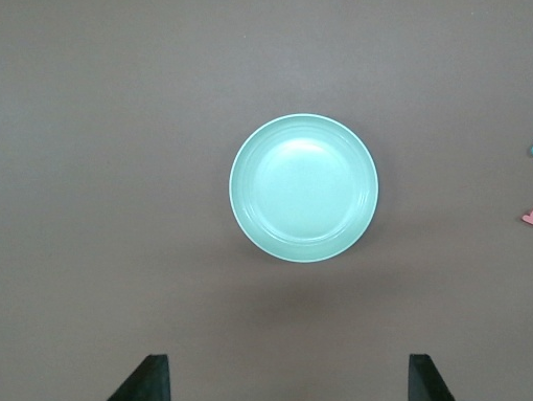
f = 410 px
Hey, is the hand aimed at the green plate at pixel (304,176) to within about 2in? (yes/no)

no

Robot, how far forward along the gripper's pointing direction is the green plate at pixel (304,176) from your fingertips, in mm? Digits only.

401

